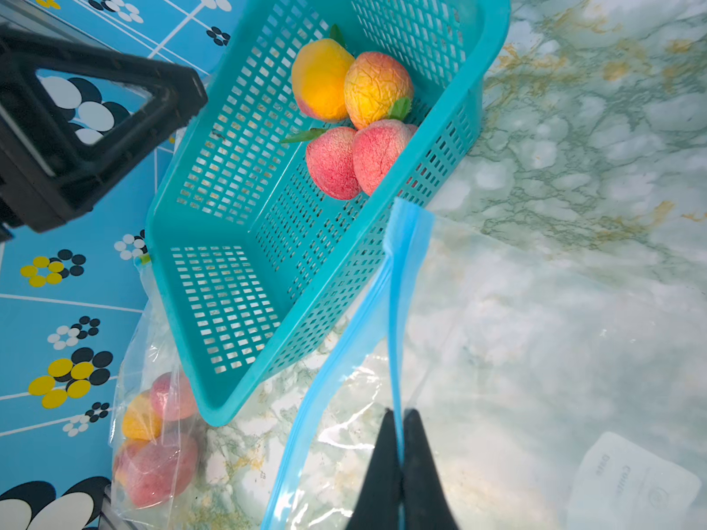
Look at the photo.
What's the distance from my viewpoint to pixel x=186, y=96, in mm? 166 millimetres.
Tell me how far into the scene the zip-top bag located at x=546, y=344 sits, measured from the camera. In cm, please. 20.2 centimetres.
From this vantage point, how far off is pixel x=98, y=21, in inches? 20.2 inches.
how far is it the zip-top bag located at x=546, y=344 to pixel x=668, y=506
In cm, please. 10.3 centimetres.
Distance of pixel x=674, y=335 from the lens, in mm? 160 millimetres.
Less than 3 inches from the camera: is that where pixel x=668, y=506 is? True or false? False.
